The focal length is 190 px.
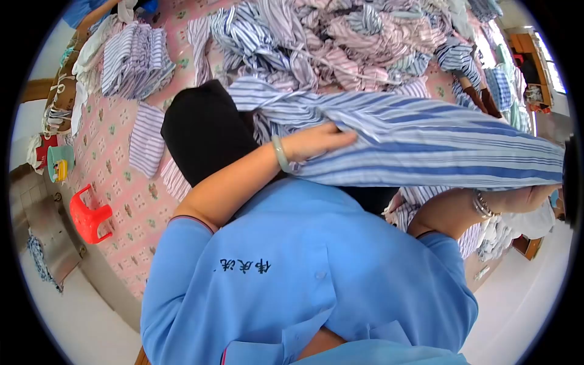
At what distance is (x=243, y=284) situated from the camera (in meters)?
0.154

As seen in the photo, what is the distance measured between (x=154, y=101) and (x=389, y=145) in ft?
3.104

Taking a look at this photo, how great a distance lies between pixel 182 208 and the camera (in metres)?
0.258

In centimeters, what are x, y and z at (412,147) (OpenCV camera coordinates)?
(13.3, -4.0, 17.7)

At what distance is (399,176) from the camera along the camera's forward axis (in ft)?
0.688

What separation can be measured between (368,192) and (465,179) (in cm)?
29.8

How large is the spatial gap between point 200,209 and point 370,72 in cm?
71.8

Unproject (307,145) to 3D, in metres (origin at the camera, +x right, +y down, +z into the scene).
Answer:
(0.021, -0.058, 0.288)

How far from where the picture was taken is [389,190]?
0.421 metres

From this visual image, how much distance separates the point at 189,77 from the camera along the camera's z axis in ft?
2.086

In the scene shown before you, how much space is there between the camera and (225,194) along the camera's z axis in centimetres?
28.6

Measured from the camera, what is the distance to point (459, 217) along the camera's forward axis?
0.658ft

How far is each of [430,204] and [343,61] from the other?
557 millimetres

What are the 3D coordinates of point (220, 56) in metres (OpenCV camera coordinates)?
(-0.310, -0.536, 0.610)

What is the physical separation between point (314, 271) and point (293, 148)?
192mm

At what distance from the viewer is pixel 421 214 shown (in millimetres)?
294

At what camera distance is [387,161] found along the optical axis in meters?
0.218

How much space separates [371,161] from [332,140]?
0.068 metres
